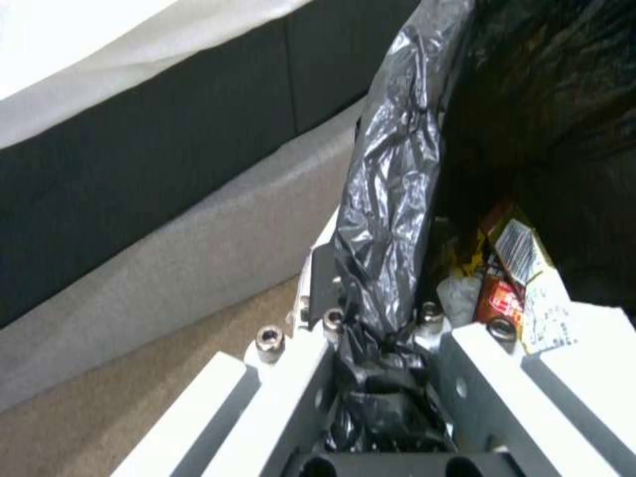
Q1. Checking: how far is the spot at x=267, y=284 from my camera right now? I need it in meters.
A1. 0.527 meters.

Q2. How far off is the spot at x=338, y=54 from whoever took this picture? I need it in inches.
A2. 15.7 inches.

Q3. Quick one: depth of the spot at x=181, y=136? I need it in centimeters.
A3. 31.0 centimeters.

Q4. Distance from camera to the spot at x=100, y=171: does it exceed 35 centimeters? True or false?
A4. False.

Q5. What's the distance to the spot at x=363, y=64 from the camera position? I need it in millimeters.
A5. 436 millimeters.

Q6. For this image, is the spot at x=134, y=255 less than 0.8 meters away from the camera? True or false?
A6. True.

